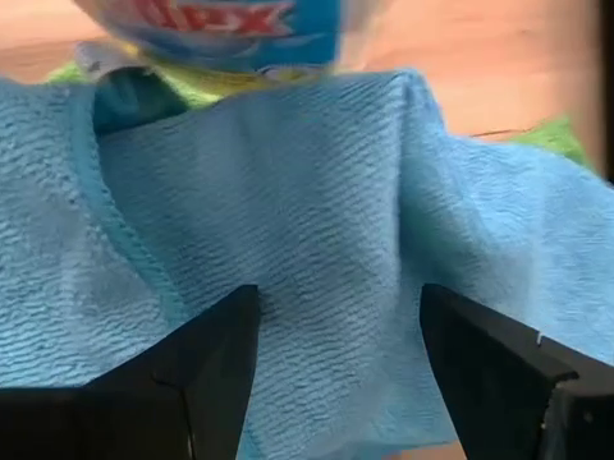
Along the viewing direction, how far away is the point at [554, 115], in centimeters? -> 16.0 cm
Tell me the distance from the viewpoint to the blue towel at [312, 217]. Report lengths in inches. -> 3.9 in
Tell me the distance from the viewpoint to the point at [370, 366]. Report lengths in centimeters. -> 10.5 cm
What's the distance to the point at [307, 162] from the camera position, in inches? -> 3.8 in
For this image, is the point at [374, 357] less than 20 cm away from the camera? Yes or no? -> Yes
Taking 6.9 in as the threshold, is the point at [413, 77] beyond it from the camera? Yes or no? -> No
